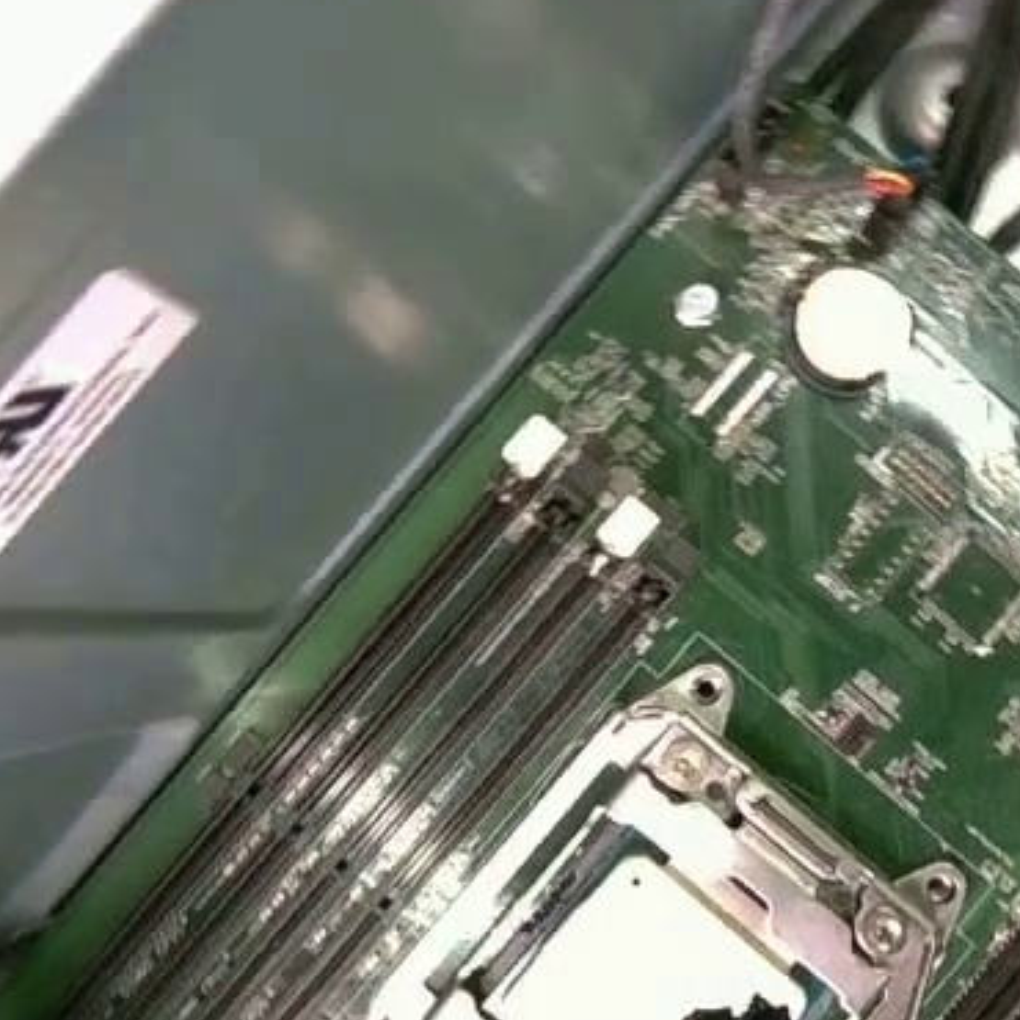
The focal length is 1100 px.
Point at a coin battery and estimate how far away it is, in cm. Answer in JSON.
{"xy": [850, 323], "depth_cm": 19.4}
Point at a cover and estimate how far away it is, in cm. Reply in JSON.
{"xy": [781, 867], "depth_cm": 19.2}
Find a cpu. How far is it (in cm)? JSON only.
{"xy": [605, 980], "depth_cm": 18.9}
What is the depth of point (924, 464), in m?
0.200
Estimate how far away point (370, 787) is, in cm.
19.4
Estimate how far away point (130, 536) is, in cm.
11.7
